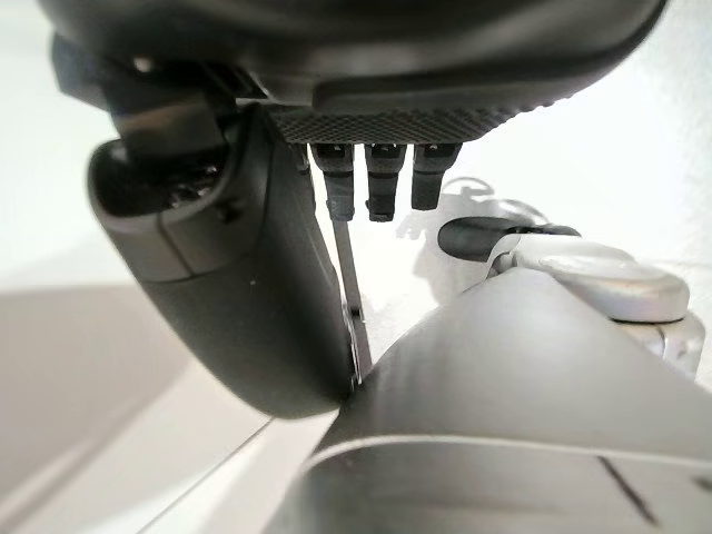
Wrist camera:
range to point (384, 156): 15.1 centimetres
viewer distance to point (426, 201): 17.6 centimetres
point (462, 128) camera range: 7.8 centimetres
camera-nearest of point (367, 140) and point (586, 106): Point (367, 140)
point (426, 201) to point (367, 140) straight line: 9.2 centimetres
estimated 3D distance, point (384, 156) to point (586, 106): 57.6 centimetres
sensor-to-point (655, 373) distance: 7.4 centimetres
